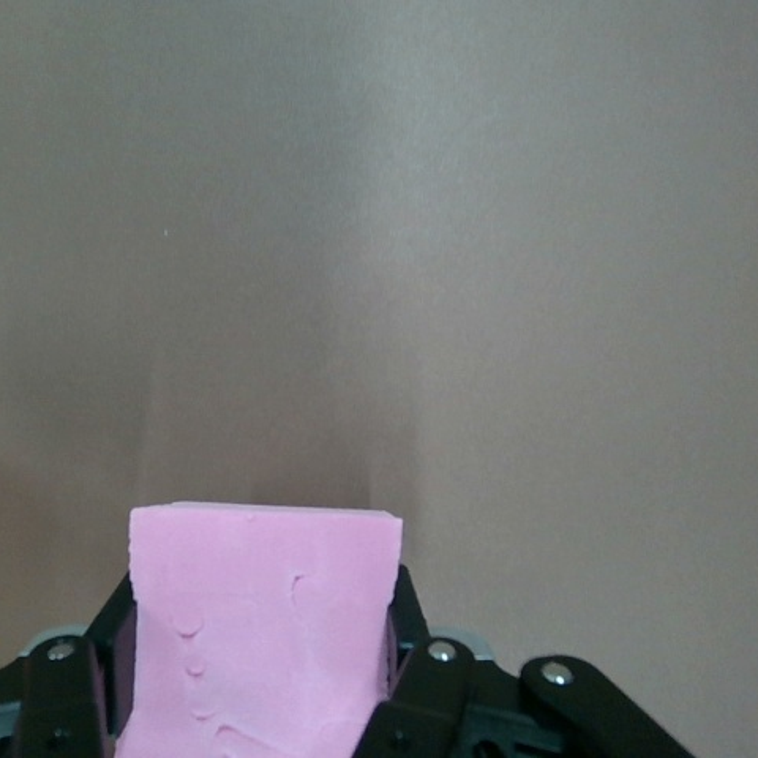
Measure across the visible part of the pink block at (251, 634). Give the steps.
Physical span ≈ 5.4 cm
Endpoints: (138, 629), (381, 640)
Apparent span = √((381 − 138)² + (640 − 629)²) = 243 px
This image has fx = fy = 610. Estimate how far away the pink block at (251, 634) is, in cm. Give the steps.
Depth = focal length × physical span ÷ apparent span = 610 × 5.4 ÷ 243 = 13.6 cm
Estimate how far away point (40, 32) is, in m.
0.243
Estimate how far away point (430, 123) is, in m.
0.234
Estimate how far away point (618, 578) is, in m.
0.201
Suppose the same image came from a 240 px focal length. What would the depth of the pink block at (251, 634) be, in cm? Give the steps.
Depth = focal length × physical span ÷ apparent span = 240 × 5.4 ÷ 243 = 5.3 cm
